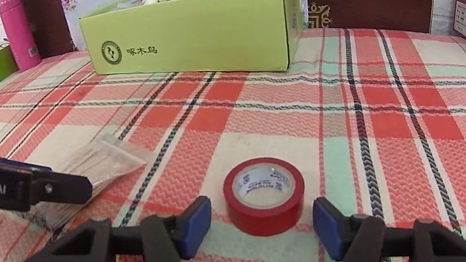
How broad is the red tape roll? about 4.2cm
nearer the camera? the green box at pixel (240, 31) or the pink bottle the green box
